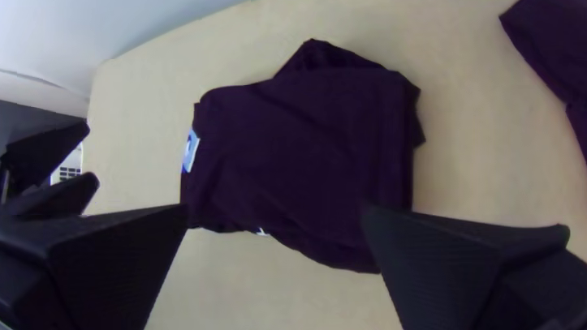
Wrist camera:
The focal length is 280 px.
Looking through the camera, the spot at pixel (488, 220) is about 24.4cm away.
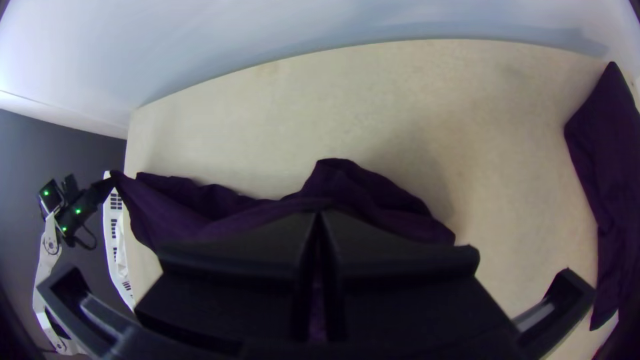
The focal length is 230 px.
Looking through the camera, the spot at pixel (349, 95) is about 24.1cm away.
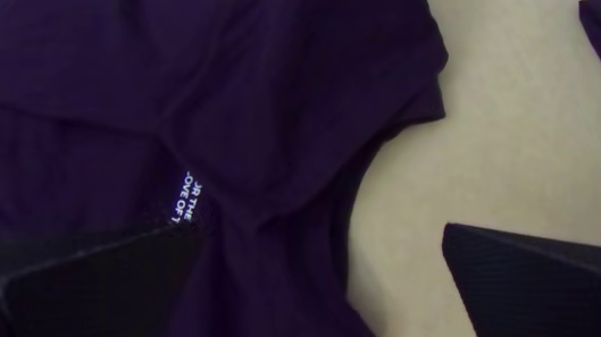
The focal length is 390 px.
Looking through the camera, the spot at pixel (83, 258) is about 5.9cm away.
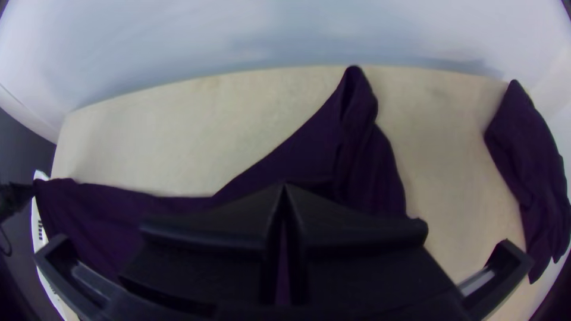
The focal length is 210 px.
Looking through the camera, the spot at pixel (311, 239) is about 3.8cm away.
